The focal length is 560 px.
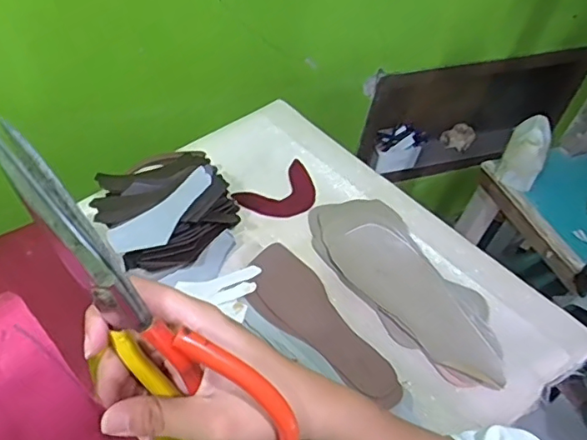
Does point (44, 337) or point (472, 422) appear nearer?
point (44, 337)

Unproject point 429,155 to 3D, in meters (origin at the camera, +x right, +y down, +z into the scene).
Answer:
(0.393, -0.189, 1.667)

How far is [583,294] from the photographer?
3.228 ft

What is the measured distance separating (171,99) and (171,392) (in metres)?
0.97

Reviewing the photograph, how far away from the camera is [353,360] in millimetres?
689

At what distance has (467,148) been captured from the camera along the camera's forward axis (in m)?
1.70

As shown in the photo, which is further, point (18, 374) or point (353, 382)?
point (353, 382)

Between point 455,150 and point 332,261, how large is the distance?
1.05 metres

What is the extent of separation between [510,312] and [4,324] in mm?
670

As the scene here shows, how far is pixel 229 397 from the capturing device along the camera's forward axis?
26.2 cm

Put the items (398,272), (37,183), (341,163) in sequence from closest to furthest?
1. (37,183)
2. (398,272)
3. (341,163)

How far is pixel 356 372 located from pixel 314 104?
736 millimetres

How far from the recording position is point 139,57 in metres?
1.09

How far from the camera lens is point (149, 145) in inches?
47.82

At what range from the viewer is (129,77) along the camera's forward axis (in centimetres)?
111.0

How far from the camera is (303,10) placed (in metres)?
1.10

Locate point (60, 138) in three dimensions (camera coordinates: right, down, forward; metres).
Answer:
(-0.486, -0.169, 1.124)

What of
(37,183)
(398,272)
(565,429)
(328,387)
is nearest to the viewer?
(37,183)

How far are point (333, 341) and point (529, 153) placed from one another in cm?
56.0

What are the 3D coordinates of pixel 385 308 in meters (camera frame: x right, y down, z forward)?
(0.117, 0.114, 0.737)

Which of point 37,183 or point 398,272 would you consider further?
point 398,272

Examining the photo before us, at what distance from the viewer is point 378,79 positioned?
1335 millimetres

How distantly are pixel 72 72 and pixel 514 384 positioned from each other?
92.6 centimetres
